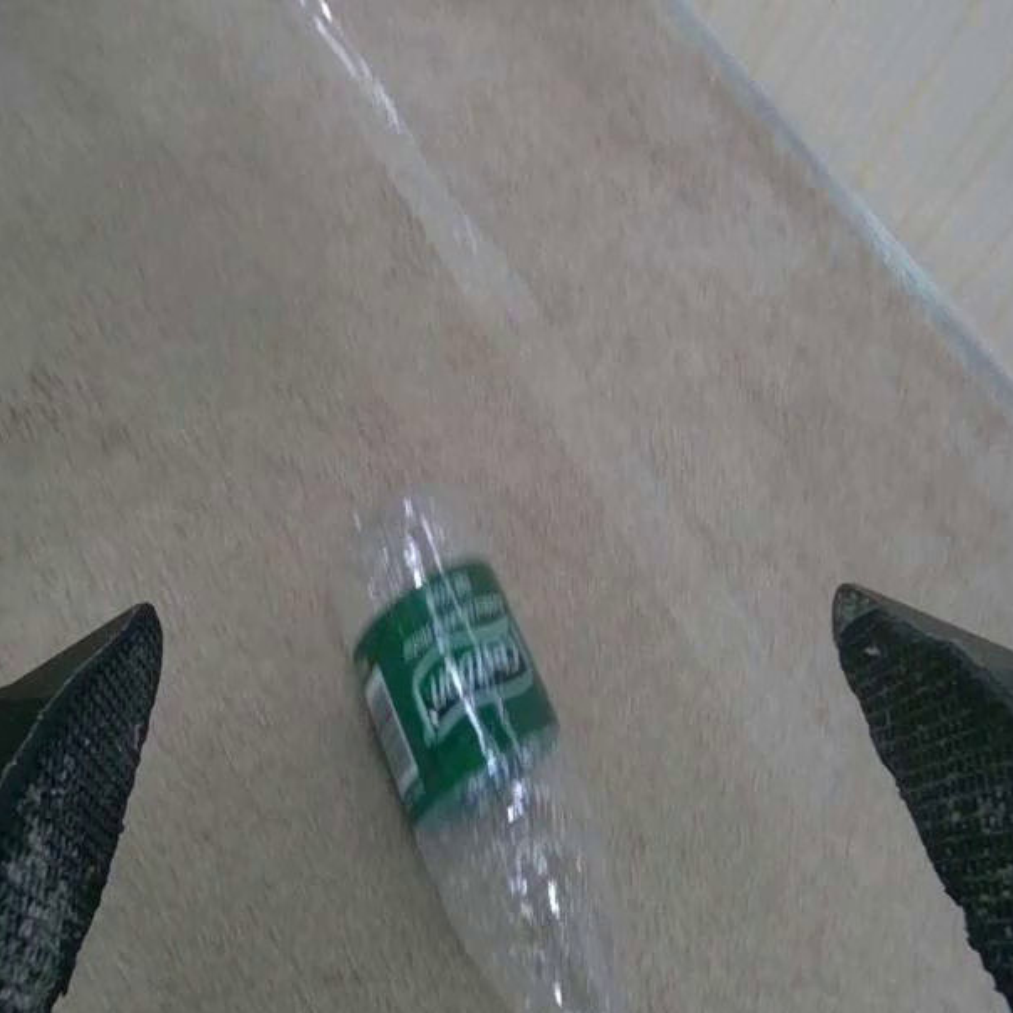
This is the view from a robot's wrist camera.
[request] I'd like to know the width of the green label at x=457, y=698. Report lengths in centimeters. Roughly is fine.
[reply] 5
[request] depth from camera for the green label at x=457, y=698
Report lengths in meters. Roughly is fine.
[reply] 0.26
